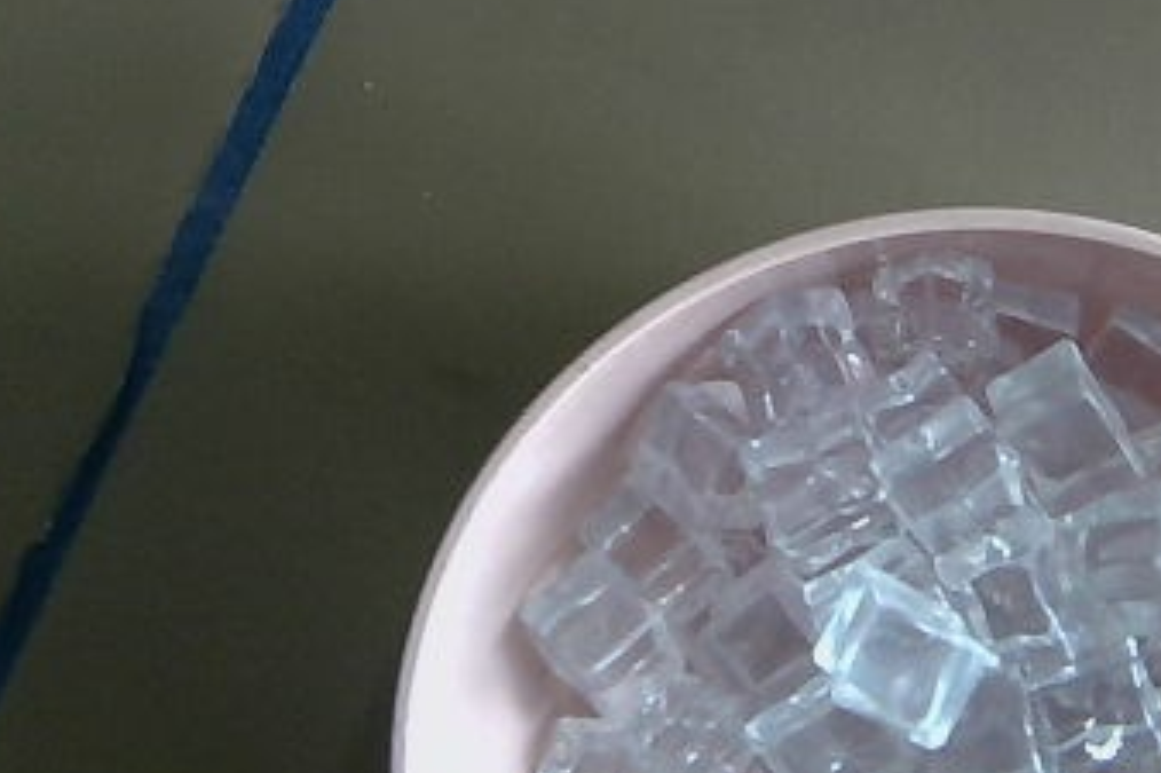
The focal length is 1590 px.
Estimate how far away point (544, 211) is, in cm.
37.8
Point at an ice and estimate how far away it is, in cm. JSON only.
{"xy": [901, 661], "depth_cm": 28.7}
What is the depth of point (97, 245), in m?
0.39
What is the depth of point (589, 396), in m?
0.28
